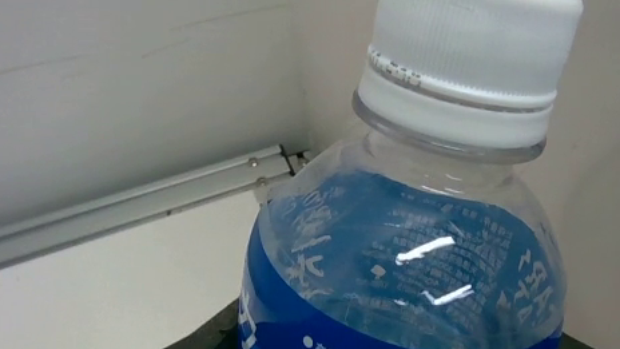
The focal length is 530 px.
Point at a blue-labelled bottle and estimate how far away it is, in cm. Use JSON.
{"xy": [401, 301], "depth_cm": 7.5}
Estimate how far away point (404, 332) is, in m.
0.074
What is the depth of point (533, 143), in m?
0.083
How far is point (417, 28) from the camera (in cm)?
7.6
